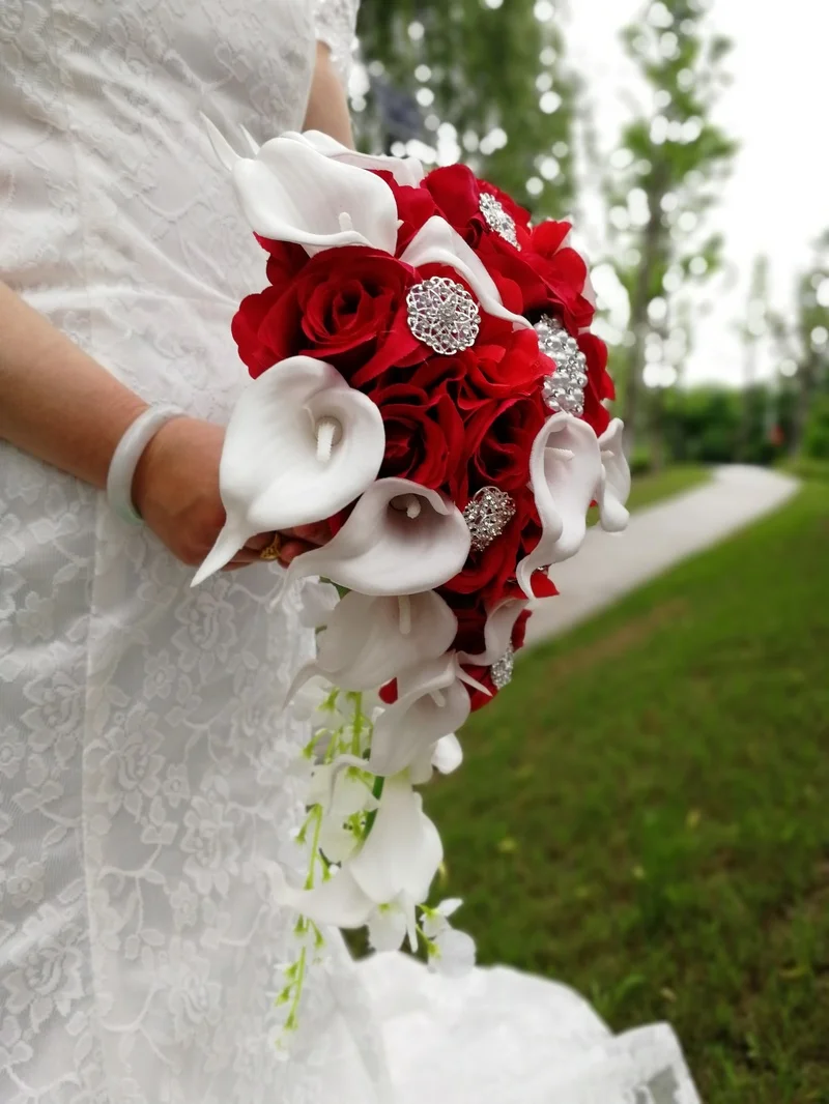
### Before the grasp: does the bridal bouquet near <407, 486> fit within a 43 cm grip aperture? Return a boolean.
true

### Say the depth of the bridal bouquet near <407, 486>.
69.7 cm

